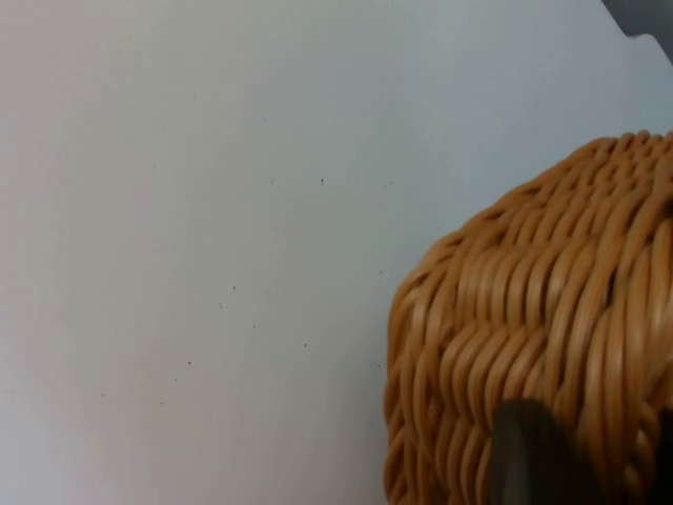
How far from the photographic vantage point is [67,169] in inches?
9.00

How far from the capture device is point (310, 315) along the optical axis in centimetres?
30.7

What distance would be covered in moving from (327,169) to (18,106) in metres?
0.14

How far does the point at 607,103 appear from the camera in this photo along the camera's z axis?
52.3cm

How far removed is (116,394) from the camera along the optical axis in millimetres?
243

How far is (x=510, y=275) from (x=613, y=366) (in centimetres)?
3.5

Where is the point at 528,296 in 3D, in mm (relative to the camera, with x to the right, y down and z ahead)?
(39, 7, 135)

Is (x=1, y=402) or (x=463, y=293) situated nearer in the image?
(x=463, y=293)

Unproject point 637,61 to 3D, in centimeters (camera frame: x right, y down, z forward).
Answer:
(25.5, -17.4, 55.8)

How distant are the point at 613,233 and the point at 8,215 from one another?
18.6cm

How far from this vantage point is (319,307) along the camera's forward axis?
31.1 centimetres

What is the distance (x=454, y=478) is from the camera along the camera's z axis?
0.477 feet

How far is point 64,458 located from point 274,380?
0.305 feet

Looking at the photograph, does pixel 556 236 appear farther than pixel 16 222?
No

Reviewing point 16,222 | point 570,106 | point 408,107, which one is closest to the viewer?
point 16,222

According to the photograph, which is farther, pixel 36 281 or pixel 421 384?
pixel 36 281

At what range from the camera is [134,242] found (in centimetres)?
24.6

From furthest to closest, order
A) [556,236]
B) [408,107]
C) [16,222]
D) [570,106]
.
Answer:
1. [570,106]
2. [408,107]
3. [16,222]
4. [556,236]

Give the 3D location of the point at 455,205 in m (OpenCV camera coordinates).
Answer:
(0.070, -0.035, 0.390)

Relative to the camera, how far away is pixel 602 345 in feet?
0.38

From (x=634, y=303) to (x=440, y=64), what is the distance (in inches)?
11.26

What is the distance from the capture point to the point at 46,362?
0.742 feet
